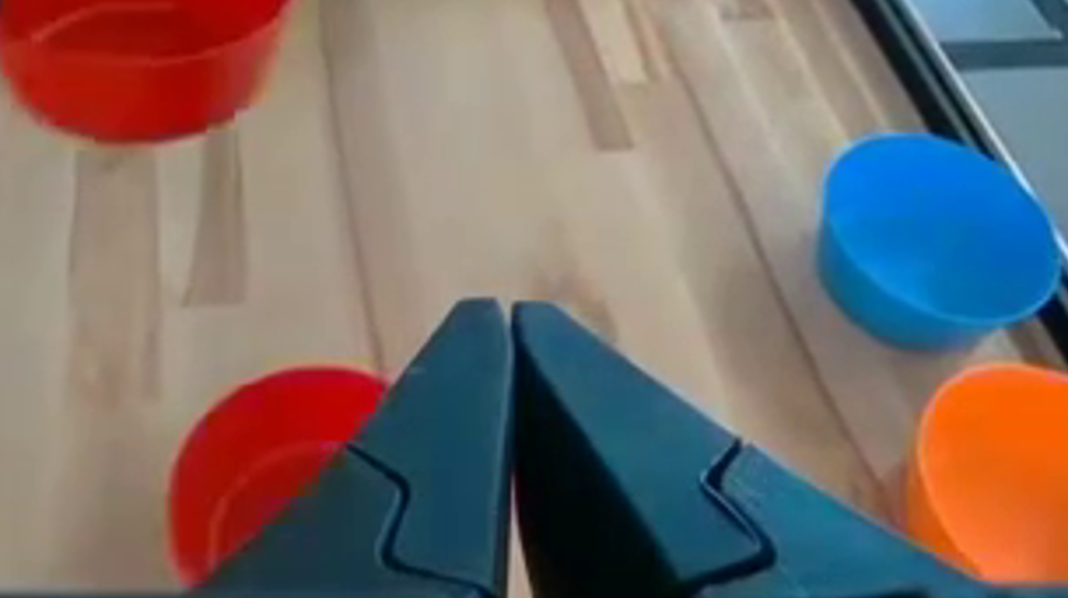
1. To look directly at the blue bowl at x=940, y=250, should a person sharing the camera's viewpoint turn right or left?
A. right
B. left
A. right
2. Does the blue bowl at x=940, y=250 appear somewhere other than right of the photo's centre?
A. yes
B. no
B. no
